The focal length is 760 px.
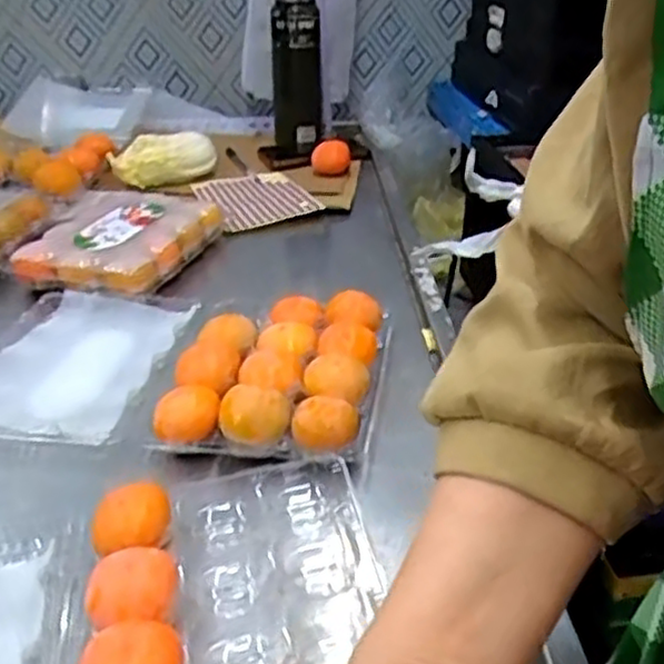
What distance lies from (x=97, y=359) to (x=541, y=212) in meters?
0.488

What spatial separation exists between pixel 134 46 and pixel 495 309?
1.086 metres

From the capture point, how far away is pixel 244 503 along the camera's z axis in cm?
52.6

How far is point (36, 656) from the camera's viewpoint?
42.5cm

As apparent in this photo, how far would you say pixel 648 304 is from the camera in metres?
0.268

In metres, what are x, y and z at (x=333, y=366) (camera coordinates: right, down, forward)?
(0.001, 0.027, 0.602)

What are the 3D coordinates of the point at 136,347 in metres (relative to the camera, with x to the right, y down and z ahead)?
(-0.175, 0.013, 0.694)

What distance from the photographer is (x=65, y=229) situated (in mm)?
837

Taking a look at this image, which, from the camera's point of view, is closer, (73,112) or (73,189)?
(73,189)

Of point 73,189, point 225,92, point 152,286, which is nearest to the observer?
point 152,286

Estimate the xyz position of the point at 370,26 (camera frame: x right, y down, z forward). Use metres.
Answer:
(0.066, -0.522, 1.276)

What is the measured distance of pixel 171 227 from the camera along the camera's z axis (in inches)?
33.25

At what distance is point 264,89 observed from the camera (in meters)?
1.192

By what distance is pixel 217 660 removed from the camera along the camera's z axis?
43.6cm

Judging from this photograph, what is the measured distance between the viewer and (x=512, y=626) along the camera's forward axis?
0.281 metres

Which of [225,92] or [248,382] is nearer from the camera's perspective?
[248,382]

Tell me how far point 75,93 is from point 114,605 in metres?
1.009

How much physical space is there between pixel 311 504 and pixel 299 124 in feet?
2.508

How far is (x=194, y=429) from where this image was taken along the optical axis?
56.5cm

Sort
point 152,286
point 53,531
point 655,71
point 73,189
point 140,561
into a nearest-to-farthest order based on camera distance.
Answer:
point 655,71, point 140,561, point 53,531, point 152,286, point 73,189

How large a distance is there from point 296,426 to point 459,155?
2.764 ft

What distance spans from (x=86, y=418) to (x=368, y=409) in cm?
22.4

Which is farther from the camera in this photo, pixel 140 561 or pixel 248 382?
pixel 248 382
